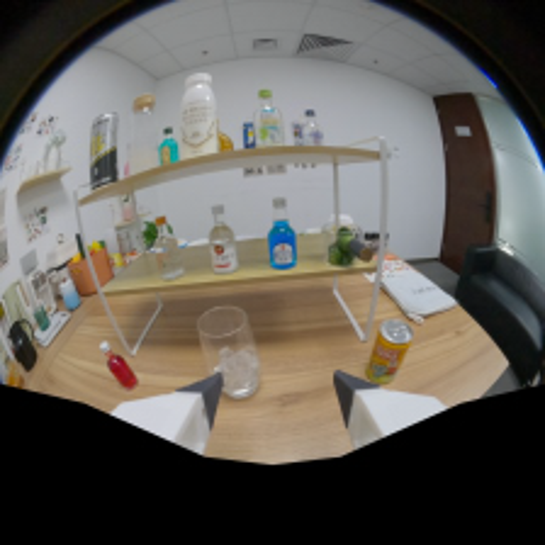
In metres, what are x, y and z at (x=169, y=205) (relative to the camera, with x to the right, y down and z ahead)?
(-1.060, -0.702, 1.918)

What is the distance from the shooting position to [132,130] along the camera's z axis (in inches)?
7.86

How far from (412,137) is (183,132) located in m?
2.737

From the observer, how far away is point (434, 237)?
2.250 meters

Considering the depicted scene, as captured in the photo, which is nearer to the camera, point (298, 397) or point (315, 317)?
point (298, 397)

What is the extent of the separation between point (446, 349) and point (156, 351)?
0.591 m

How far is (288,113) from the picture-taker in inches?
63.88

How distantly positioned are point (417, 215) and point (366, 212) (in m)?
0.783

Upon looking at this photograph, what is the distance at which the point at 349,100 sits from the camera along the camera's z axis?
60.87 inches

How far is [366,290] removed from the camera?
53.5 cm

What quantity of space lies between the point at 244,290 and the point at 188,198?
5.660 feet

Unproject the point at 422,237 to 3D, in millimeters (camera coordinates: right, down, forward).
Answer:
(1948, -480, 2241)

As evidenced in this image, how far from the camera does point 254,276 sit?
0.967 ft

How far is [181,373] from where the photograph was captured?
324 millimetres

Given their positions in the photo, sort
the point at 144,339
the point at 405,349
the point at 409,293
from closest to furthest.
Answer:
the point at 405,349 → the point at 144,339 → the point at 409,293

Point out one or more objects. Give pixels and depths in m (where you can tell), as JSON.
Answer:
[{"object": "wooden table", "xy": [305, 407], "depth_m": 0.258}, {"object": "blue bottle", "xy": [283, 244], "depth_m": 0.289}, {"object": "empty clear glass", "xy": [229, 351]}, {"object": "two-level white-framed shelf rack", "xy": [244, 161]}, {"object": "red label", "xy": [220, 239], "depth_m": 0.283}, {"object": "small red bottle", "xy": [118, 366], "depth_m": 0.252}]

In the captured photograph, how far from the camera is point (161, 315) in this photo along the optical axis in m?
0.495

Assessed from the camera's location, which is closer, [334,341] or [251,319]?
[334,341]
